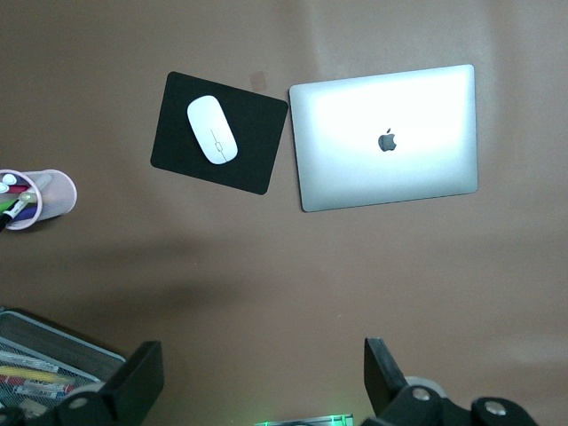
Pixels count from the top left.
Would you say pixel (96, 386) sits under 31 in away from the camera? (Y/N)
Y

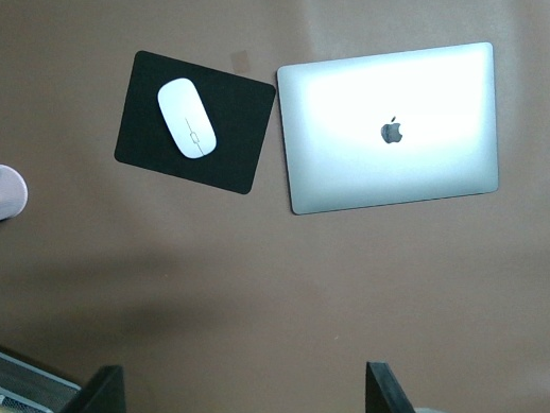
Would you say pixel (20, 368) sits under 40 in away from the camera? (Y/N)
Y

